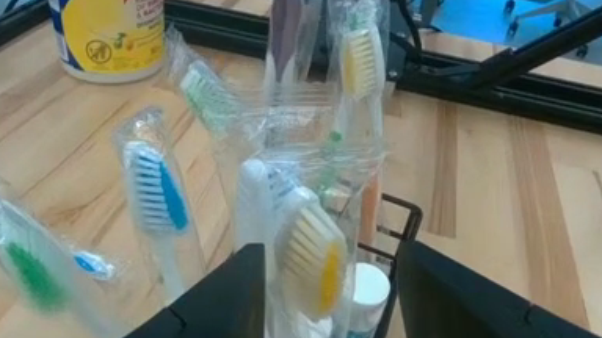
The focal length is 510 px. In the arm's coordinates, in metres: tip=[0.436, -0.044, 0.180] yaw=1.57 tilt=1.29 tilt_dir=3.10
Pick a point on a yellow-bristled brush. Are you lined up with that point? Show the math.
Yellow-bristled brush: pixel (312, 255)
Going straight down, the gripper lands at: (337, 254)
Offset right in the image ~ -0.006 m
Offset up in the image ~ 0.000 m
Image right, in the arm's axes = (cos(yaw), sin(yaw)) = (cos(1.57), sin(1.57)) = (0.001, 1.000)
Image up, in the arm's axes = (-sin(yaw), cos(yaw)) = (-1.000, 0.001)
Move = offset right * image right + offset up * image up = -0.006 * (0.001, 1.000) + 0.000 * (-1.000, 0.001) = (0.000, -0.006) m
New position = tip + move = (0.436, -0.044) + (0.000, -0.006) = (0.436, -0.050) m
Length of the move = sqrt(0.000**2 + (-0.006)**2) = 0.006 m
Lined up (within 0.02 m)? 0.006 < 0.02, so yes
